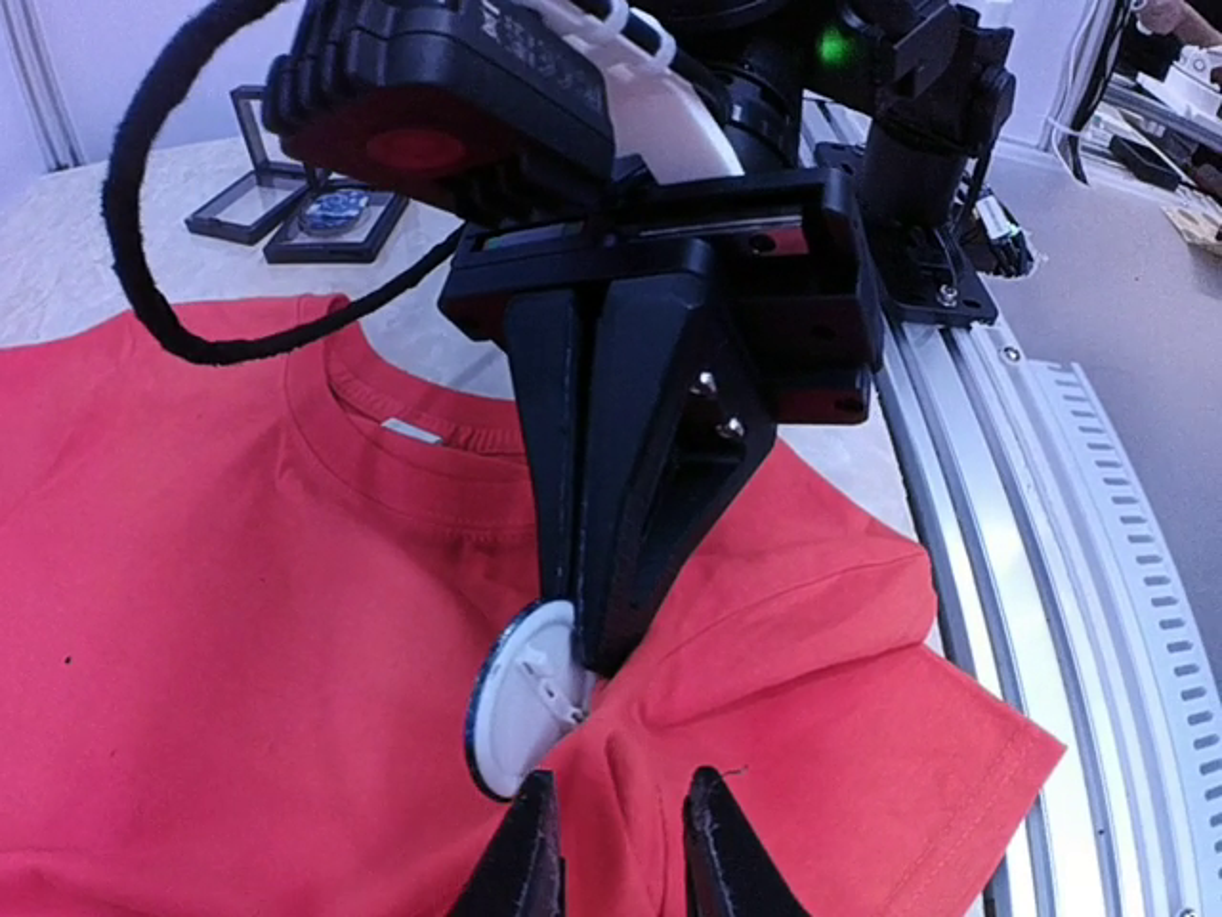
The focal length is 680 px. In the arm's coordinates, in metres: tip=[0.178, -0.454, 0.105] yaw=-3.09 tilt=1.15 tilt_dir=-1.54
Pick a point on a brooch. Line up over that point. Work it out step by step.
Brooch: pixel (512, 705)
Going straight down, the gripper lands at: (611, 859)
Gap right in the image ≈ -0.018 m
Gap up in the image ≈ 0.019 m
Image right, in the arm's axes = (cos(yaw), sin(yaw)) = (cos(-3.09), sin(-3.09)) = (-0.999, -0.052)
Image up, in the arm's axes = (-sin(yaw), cos(yaw)) = (0.052, -0.999)
Move = gap right × image right + gap up × image up = -0.018 × (-0.999, -0.052) + 0.019 × (0.052, -0.999) = (0.019, -0.018) m
Target = tip + move = (0.178, -0.454) + (0.019, -0.018) = (0.197, -0.472) m
Length of the move = √(0.019² + (-0.018)²) = 0.026 m
Already lined up (within 0.02 m)? 0.026 ≥ 0.02, so no
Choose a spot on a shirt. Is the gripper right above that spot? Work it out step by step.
Shirt: pixel (230, 574)
Going straight down, the gripper lands at: (611, 859)
Gap right in the image ≈ -0.137 m
Gap up in the image ≈ 0.088 m
Image right, in the arm's axes = (cos(yaw), sin(yaw)) = (cos(-3.09), sin(-3.09)) = (-0.999, -0.052)
Image up, in the arm's axes = (-sin(yaw), cos(yaw)) = (0.052, -0.999)
Move = gap right × image right + gap up × image up = -0.137 × (-0.999, -0.052) + 0.088 × (0.052, -0.999) = (0.141, -0.081) m
Target = tip + move = (0.178, -0.454) + (0.141, -0.081) = (0.319, -0.535) m
Length of the move = √(0.141² + (-0.081)²) = 0.163 m
Lined up (within 0.02 m)? 0.163 ≥ 0.02, so no
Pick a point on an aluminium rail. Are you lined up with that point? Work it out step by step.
Aluminium rail: pixel (1072, 574)
Going straight down, the gripper lands at: (611, 859)
Gap right in the image ≈ 0.191 m
Gap up in the image ≈ 0.087 m
Image right, in the arm's axes = (cos(yaw), sin(yaw)) = (cos(-3.09), sin(-3.09)) = (-0.999, -0.052)
Image up, in the arm's axes = (-sin(yaw), cos(yaw)) = (0.052, -0.999)
Move = gap right × image right + gap up × image up = 0.191 × (-0.999, -0.052) + 0.087 × (0.052, -0.999) = (-0.186, -0.097) m
Target = tip + move = (0.178, -0.454) + (-0.186, -0.097) = (-0.008, -0.551) m
Length of the move = √((-0.186)² + (-0.097)²) = 0.210 m
Lined up (within 0.02 m)? 0.210 ≥ 0.02, so no
